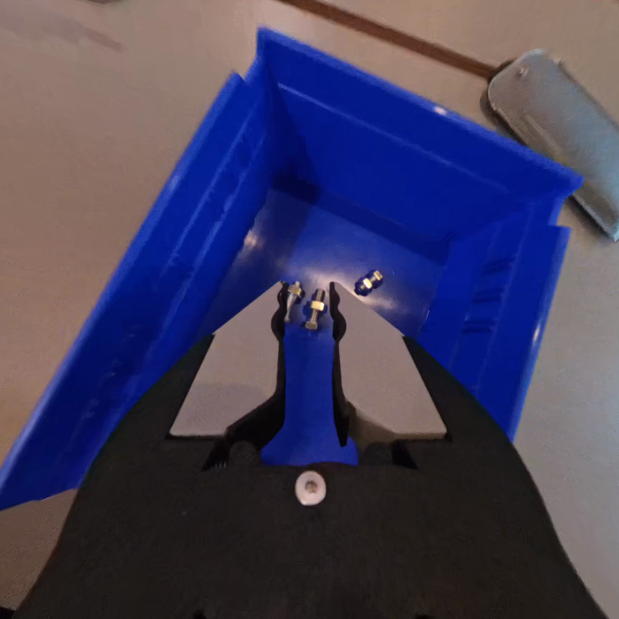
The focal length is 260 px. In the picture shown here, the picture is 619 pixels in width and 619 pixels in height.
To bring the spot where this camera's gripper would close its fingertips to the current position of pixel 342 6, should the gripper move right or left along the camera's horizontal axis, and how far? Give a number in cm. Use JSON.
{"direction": "right", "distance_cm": 3.7}

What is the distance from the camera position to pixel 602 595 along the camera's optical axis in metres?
0.222

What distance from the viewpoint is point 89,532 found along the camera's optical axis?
47mm

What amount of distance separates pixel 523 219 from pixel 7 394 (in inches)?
16.19

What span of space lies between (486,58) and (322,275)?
1.030ft

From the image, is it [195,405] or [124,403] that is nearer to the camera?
[195,405]

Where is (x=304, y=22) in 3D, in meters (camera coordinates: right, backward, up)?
(-0.005, -0.275, 0.304)

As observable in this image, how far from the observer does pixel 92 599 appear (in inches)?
1.47

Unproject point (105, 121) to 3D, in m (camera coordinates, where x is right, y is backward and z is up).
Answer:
(-0.191, -0.243, 0.176)

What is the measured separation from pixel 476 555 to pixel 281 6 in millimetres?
434

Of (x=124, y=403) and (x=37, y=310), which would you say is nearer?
(x=124, y=403)

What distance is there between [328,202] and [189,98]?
0.559ft

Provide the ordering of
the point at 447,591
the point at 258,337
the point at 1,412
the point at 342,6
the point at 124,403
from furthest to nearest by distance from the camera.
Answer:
the point at 342,6 → the point at 1,412 → the point at 124,403 → the point at 258,337 → the point at 447,591

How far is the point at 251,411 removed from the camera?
0.222 feet

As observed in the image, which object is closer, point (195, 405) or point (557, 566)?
point (557, 566)

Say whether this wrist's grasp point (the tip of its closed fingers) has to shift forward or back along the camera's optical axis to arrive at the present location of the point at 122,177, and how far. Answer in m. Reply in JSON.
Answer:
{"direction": "forward", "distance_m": 0.085}

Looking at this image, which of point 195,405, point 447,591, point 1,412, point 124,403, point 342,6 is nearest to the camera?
point 447,591

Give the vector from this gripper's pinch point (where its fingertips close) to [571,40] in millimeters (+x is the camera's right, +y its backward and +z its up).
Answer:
(305, -150, 299)

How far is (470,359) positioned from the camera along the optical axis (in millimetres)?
174

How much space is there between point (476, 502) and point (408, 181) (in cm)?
21.1

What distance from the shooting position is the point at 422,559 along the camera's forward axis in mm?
41

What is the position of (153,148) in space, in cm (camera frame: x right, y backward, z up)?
(-14.6, -24.4, 15.1)

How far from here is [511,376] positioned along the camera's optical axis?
143 mm

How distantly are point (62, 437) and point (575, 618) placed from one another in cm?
19.0

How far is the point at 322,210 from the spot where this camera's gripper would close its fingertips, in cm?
12.4

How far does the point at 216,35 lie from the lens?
0.264 meters

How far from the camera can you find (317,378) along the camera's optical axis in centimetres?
22.7
